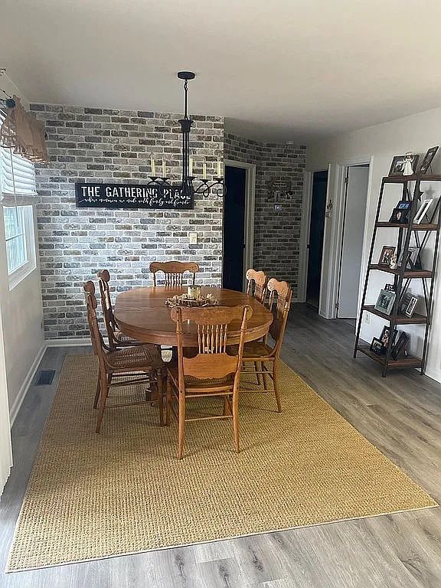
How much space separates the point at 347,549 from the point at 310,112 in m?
3.79

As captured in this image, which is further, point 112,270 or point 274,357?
point 112,270

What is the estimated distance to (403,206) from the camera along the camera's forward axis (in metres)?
4.36

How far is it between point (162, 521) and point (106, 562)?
340mm

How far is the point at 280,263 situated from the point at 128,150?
3237 millimetres

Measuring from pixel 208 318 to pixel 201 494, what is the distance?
940 mm

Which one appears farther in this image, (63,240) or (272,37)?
(63,240)

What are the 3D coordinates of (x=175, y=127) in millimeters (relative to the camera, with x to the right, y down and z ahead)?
(-461, -1714, 4852)

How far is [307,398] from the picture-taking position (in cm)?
377

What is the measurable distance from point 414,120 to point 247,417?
3.22 m

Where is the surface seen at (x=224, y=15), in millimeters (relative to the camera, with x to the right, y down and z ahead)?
(20, -1300, 2201)

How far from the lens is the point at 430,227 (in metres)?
4.11

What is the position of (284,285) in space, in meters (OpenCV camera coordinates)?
(0.47, -0.06, 3.45)

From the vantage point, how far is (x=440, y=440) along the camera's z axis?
317 centimetres

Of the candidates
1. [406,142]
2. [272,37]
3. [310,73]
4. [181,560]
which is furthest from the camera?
[406,142]

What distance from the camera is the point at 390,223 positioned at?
14.5 ft

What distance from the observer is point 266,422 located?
3.36 m

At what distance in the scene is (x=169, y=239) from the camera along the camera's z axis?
5.03m

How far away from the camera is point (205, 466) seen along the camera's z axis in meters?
2.78

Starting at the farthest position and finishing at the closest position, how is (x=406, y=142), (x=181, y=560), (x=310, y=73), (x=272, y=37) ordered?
(x=406, y=142)
(x=310, y=73)
(x=272, y=37)
(x=181, y=560)

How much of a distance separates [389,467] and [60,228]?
12.2 feet

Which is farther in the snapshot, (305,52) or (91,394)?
(91,394)

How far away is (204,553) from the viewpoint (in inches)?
82.6
